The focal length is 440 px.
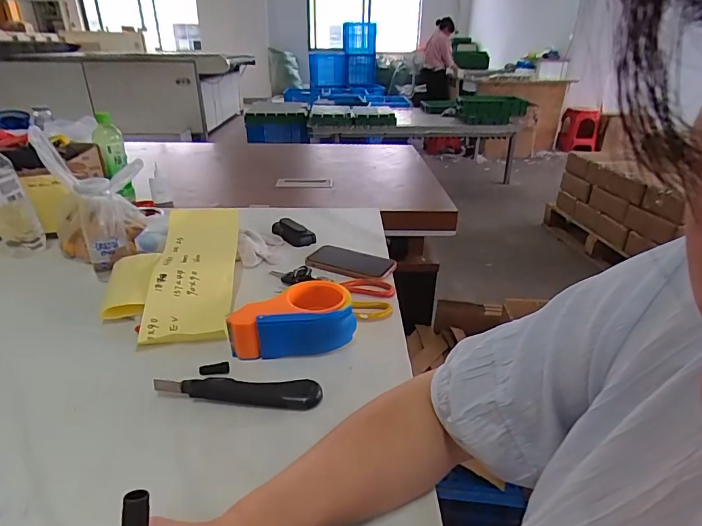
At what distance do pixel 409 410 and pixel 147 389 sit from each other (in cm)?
30.4

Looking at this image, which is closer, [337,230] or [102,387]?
[102,387]

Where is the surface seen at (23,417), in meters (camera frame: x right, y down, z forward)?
(-0.347, 0.164, 0.463)

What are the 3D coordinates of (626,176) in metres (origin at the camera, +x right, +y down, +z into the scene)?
(1.445, -0.456, 2.299)

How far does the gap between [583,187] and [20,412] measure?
278.4cm

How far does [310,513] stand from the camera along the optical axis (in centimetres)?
32.3

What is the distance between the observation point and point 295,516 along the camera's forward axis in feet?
1.04

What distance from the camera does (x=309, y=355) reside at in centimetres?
55.3

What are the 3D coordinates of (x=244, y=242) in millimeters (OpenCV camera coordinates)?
(-199, -37, 816)

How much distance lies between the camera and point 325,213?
1.03 meters

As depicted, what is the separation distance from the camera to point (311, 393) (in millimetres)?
485

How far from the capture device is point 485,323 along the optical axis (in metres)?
1.11

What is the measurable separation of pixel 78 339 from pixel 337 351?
0.34 m

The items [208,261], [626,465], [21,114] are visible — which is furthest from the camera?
[21,114]

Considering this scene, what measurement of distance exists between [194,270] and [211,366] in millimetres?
187

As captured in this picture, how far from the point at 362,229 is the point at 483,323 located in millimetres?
392

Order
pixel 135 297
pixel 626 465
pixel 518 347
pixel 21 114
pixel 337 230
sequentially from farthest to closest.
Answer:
pixel 21 114 → pixel 337 230 → pixel 135 297 → pixel 518 347 → pixel 626 465

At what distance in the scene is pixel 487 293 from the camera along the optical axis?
7.934 feet

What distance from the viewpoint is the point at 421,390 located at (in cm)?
40.8

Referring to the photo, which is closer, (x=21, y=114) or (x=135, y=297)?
(x=135, y=297)

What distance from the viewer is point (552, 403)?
306 millimetres

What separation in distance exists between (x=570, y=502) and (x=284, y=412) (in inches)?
11.68
